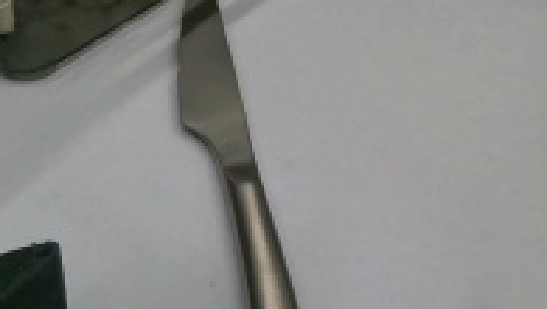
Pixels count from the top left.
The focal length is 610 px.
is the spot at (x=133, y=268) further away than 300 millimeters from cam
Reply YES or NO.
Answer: NO
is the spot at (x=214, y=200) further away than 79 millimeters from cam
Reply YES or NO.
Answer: YES
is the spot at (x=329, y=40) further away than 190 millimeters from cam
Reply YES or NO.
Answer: YES
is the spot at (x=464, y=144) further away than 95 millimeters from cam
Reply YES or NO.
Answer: YES
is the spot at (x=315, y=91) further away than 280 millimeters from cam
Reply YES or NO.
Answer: NO
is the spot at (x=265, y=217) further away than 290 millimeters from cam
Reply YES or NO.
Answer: NO
